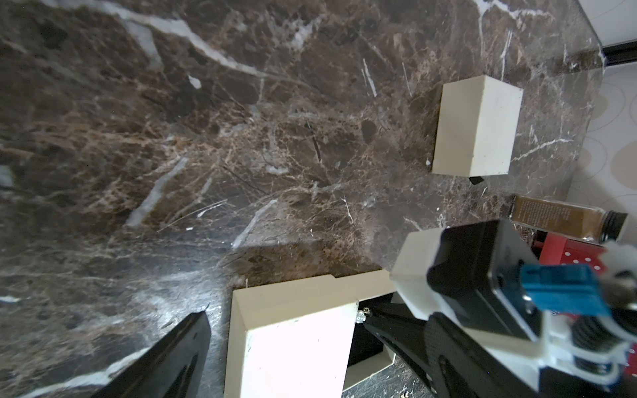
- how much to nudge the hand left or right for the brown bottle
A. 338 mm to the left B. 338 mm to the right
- B
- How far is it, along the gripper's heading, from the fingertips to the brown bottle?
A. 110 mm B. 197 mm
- B
